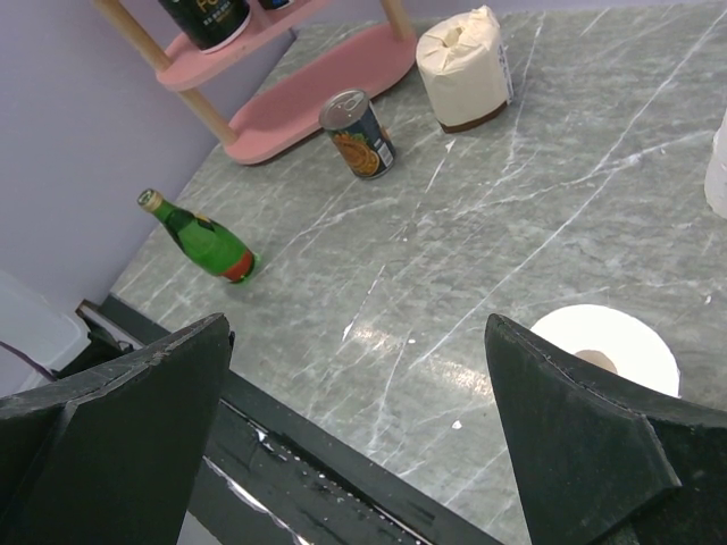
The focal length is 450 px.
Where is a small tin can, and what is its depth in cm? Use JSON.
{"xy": [361, 141], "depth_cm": 60.6}
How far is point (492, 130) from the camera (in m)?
0.622
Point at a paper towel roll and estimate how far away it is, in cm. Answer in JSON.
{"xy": [596, 334], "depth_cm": 34.1}
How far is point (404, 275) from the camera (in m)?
0.563
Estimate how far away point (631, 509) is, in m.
0.066
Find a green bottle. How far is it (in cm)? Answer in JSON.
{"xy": [200, 237], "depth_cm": 59.9}
